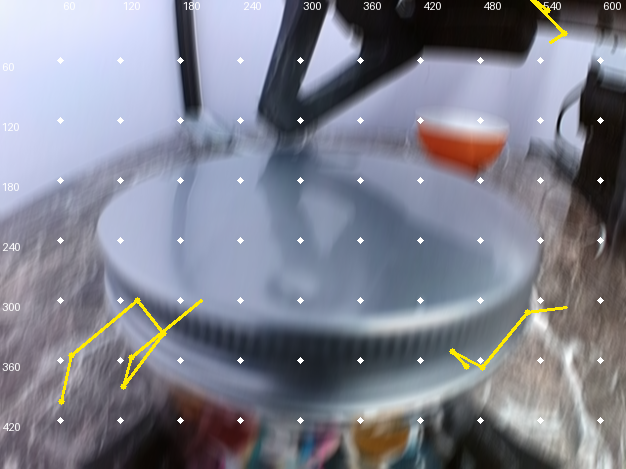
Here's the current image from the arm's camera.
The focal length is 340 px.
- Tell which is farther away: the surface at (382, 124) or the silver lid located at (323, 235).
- the surface at (382, 124)
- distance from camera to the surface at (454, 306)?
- around 3.6 cm
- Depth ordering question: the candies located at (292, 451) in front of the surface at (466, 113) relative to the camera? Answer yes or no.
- yes
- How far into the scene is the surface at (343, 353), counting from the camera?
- around 3.5 cm
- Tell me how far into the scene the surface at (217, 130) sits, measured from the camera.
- around 43.7 cm
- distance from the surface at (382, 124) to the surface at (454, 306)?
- around 62.4 cm
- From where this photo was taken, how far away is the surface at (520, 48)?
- around 8.5 cm
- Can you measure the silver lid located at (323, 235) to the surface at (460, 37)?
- around 10.5 cm
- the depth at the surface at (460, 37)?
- around 10.1 cm
